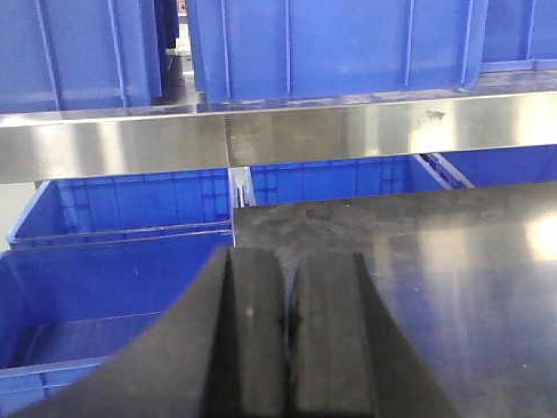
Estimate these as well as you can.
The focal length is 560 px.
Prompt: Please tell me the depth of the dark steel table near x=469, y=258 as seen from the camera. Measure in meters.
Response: 0.500 m

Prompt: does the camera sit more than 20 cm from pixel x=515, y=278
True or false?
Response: True

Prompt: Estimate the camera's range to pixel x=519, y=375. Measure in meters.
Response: 0.375 m

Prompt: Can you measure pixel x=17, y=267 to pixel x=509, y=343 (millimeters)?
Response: 1126 mm

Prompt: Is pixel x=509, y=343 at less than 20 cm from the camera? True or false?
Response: False

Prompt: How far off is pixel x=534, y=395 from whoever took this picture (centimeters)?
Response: 36.0 cm

